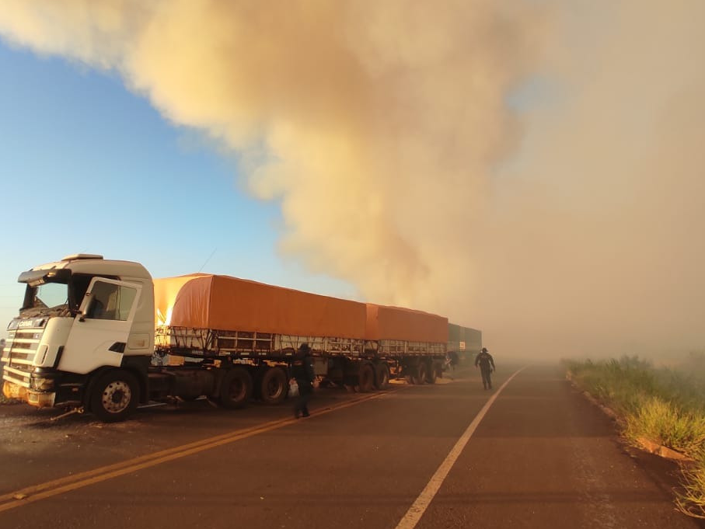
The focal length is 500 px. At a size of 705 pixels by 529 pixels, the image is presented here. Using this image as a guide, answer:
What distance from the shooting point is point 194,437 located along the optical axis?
25.9 ft

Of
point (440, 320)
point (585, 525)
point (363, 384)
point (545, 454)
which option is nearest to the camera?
point (585, 525)

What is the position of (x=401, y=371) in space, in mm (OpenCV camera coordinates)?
(1995, 4683, 21900)

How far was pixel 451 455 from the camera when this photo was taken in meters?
7.52

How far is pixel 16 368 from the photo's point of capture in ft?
28.6

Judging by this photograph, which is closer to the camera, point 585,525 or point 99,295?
point 585,525

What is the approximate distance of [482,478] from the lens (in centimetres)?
634

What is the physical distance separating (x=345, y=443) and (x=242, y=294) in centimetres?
528

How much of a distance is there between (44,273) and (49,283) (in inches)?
8.3

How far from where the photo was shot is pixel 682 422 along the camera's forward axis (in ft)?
28.8

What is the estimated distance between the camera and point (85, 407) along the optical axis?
853 centimetres

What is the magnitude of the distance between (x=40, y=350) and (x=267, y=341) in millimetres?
5791

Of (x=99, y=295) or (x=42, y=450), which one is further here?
(x=99, y=295)

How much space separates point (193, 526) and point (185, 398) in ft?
22.5

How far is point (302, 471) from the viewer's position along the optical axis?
6.20 m

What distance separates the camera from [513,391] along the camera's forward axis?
18.6 m

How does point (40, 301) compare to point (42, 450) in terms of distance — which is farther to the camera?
point (40, 301)

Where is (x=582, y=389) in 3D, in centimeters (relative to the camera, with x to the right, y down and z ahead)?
(873, 488, 2040)

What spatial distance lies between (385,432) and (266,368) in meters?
4.50

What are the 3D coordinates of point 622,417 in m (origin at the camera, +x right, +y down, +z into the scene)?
(6.02, 3.49, 12.06)

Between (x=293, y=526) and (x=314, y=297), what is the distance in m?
10.8

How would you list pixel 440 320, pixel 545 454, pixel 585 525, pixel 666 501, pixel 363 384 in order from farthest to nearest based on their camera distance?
1. pixel 440 320
2. pixel 363 384
3. pixel 545 454
4. pixel 666 501
5. pixel 585 525

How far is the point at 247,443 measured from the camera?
7.64 m
